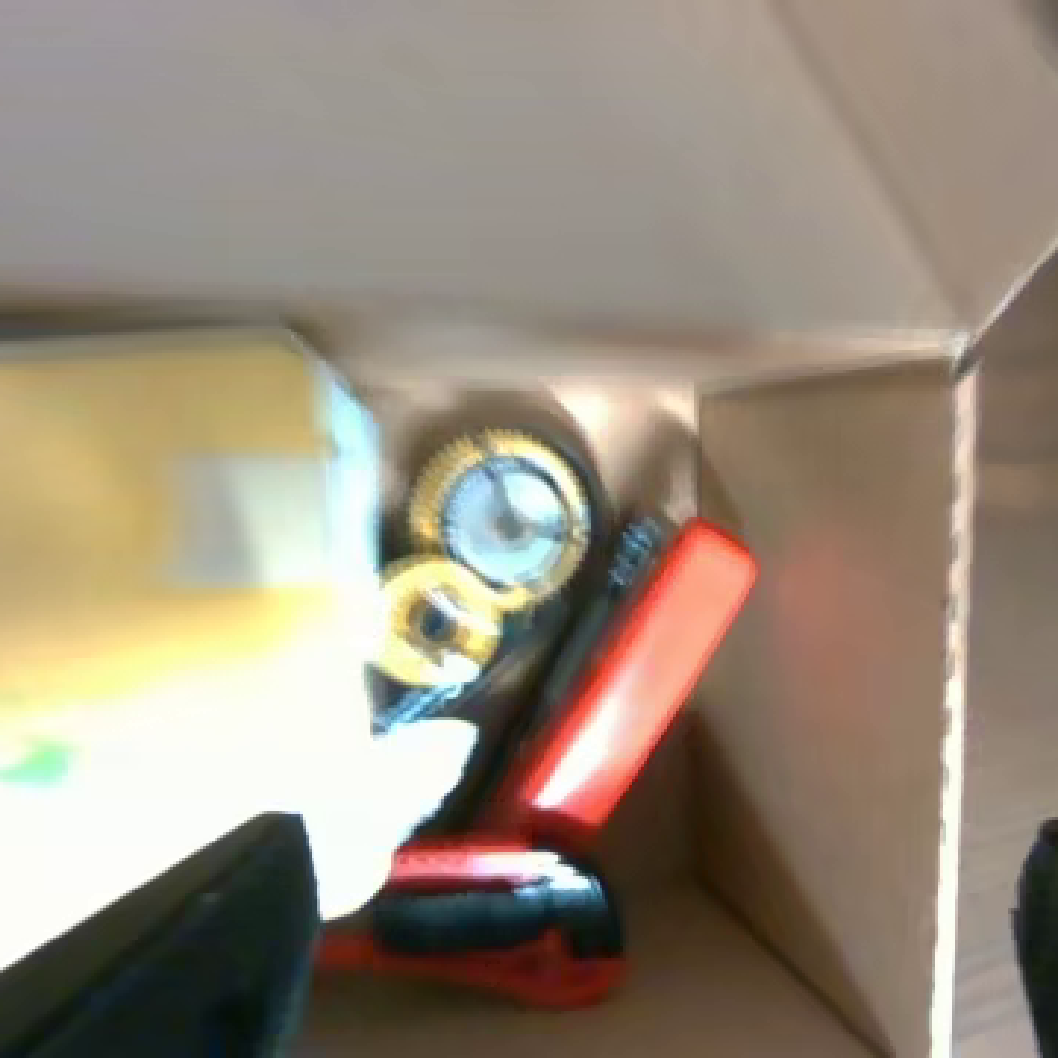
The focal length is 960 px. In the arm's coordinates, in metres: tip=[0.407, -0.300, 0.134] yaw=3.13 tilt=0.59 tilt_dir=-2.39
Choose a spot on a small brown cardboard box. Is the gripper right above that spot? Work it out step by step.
Small brown cardboard box: at (697, 207)
Spot straight below the gripper: (414, 656)
Offset right in the image ≈ 0.032 m
Offset up in the image ≈ 0.082 m
Image right, in the arm's axes = (cos(yaw), sin(yaw)) = (cos(3.13), sin(3.13)) = (-1.000, 0.012)
Image up, in the arm's axes = (-sin(yaw), cos(yaw)) = (-0.012, -1.000)
Move = offset right * image right + offset up * image up = 0.032 * (-1.000, 0.012) + 0.082 * (-0.012, -1.000) = (-0.033, -0.082) m
New position = tip + move = (0.407, -0.300) + (-0.033, -0.082) = (0.374, -0.382) m
Length of the move = sqrt((-0.033)^2 + (-0.082)^2) = 0.088 m
Lined up (within 0.02 m)? 0.088 >= 0.02, so no
